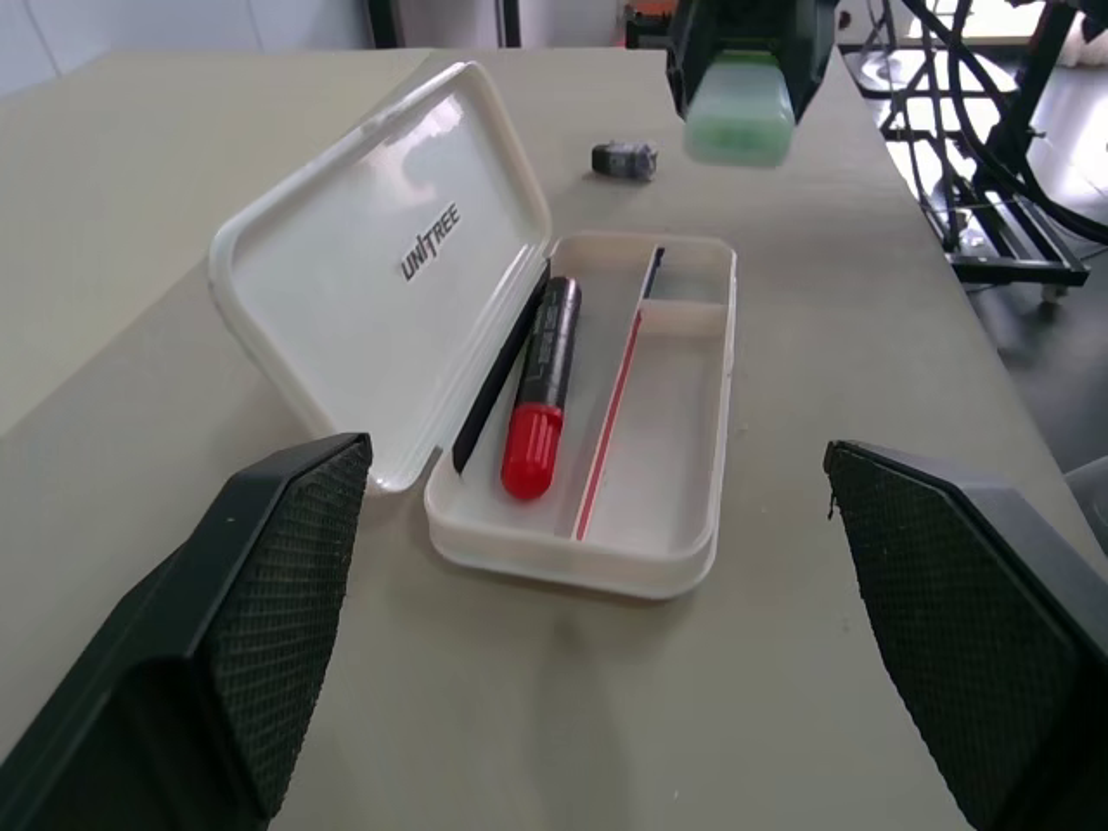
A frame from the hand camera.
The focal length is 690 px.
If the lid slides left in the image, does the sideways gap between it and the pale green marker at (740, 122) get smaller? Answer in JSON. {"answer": "no"}
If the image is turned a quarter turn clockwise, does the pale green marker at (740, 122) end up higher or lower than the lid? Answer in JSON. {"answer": "lower"}
